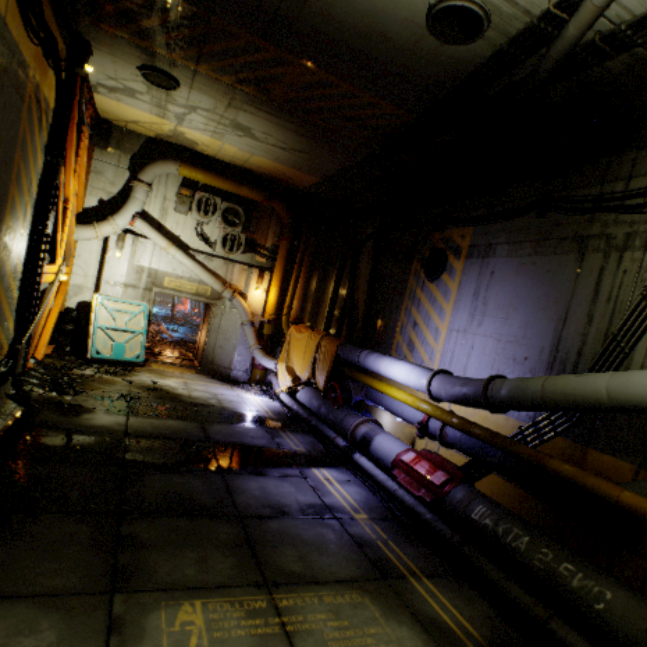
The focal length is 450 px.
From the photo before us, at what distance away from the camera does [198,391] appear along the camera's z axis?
42.5ft

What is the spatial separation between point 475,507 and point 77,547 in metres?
5.22

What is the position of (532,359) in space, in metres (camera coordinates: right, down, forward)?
(3.64, 0.65, 7.56)

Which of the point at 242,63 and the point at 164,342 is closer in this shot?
the point at 242,63

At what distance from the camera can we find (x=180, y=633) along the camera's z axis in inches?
145

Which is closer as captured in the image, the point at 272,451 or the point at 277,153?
the point at 272,451

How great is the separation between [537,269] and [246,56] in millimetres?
6474

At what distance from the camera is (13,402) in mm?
8400

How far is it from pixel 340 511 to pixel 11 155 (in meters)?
7.01

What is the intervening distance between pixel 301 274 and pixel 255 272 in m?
1.61

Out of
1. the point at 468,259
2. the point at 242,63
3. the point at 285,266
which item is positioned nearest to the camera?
the point at 242,63

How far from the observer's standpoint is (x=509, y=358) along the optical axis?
8015 millimetres

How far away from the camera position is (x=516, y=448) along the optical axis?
6125 millimetres

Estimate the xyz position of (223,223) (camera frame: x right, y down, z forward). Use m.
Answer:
(-3.27, -3.23, 15.19)

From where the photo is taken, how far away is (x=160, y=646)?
3504 mm

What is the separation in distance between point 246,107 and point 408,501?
9.17m

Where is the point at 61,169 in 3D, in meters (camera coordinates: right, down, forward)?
(-5.42, -3.16, 9.83)

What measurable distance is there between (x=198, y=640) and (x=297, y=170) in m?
13.0

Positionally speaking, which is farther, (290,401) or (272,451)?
(290,401)

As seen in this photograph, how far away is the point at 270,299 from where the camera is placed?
1605cm

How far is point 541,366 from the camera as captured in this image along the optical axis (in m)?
7.34

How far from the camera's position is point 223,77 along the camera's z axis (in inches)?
375

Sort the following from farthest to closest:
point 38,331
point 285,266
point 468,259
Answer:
point 285,266 > point 38,331 > point 468,259
